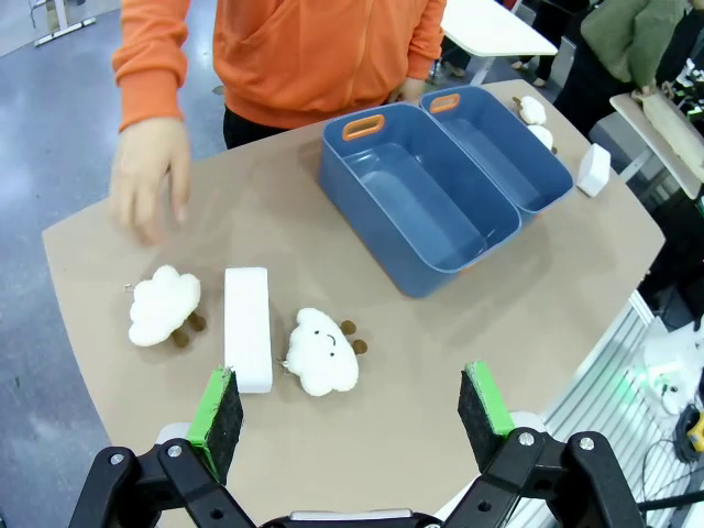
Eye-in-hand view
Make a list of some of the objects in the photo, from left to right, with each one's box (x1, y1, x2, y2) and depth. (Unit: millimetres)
- white cloud plush toy: [129, 265, 201, 346]; 432 mm
- white rectangular block: [224, 267, 273, 394]; 390 mm
- white cloud plush toy: [283, 308, 359, 396]; 435 mm
- blue plastic bin: [319, 103, 520, 297]; 630 mm
- blue plastic bin: [421, 86, 574, 222]; 724 mm
- white rectangular block: [576, 144, 610, 197]; 735 mm

